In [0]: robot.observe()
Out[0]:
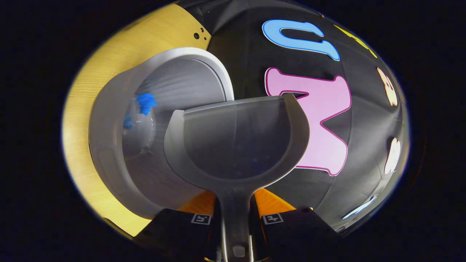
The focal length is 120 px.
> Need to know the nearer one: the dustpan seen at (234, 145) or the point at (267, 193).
point at (267, 193)
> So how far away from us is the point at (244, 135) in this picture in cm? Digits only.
17.1
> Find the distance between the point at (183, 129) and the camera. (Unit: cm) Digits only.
18.6
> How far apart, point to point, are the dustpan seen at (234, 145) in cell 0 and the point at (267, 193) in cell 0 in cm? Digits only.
8.9
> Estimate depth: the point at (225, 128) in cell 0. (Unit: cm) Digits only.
17.9
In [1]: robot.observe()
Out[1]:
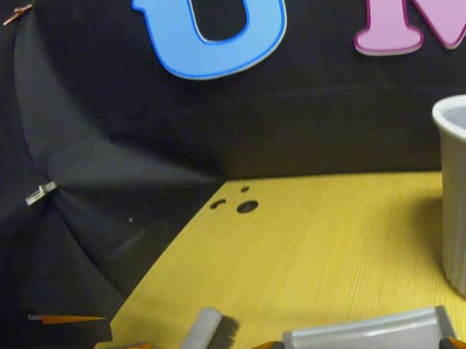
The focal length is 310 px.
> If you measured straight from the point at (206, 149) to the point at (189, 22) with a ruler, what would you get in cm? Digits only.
33.8
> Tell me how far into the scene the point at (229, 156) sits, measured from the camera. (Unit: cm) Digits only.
72.2
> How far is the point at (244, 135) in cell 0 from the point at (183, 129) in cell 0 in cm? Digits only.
10.3
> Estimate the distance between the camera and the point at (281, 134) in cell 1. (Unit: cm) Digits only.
61.7
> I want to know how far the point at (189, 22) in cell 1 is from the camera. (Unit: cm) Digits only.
50.9
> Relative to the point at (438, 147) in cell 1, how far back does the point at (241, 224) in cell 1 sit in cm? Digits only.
13.7
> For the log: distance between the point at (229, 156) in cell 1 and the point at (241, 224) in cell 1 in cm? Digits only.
19.4
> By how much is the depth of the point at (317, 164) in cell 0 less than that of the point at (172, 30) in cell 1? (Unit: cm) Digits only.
27.5
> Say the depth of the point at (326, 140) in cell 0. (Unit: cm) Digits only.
24.7
